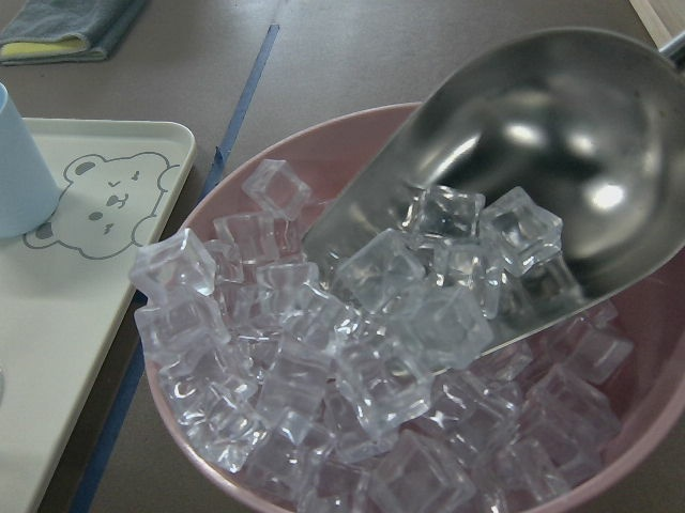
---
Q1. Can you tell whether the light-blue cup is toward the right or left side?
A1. left

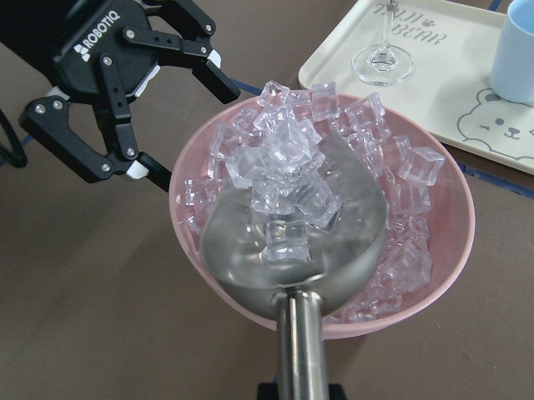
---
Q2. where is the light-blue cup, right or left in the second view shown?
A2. right

